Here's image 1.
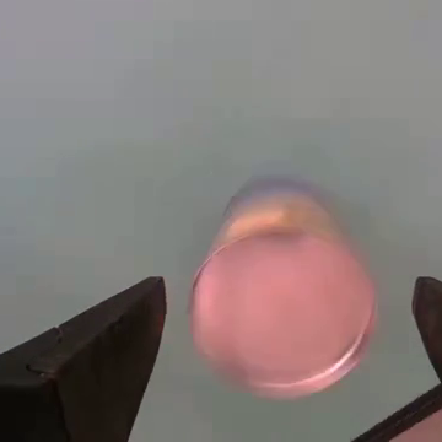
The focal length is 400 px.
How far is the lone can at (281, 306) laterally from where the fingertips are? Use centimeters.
left: 0.2 cm
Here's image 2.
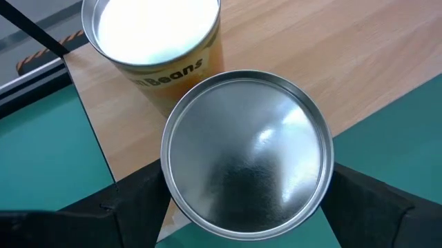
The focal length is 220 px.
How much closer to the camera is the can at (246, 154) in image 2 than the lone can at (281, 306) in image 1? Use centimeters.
3.9 cm
